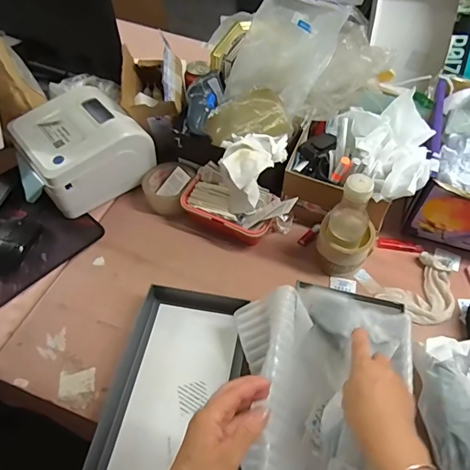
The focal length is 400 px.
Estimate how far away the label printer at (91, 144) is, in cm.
74.1
